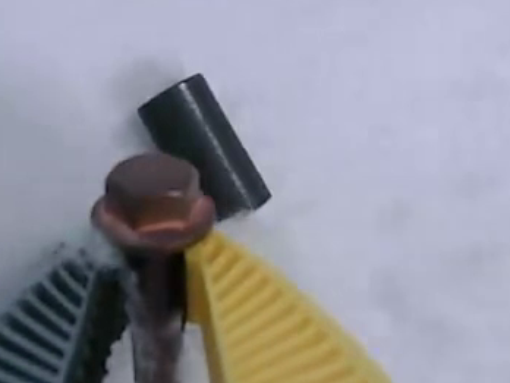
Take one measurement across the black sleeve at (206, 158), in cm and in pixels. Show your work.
Actual size ≈ 3.3 cm
Edge pixels: (166, 88), (238, 212)
Size in the image = √((238 - 166)² + (212 - 88)²) = 143 px
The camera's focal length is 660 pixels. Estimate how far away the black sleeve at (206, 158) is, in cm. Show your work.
Distance = focal length · actual size / size in the image = 660 · 3.3 / 143 = 15.2 cm
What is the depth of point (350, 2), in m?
0.18
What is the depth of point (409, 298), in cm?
16.9
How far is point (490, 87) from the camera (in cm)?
17.8
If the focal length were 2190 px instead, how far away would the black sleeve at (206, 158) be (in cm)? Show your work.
Distance = focal length · actual size / size in the image = 2190 · 3.3 / 143 = 50.5 cm
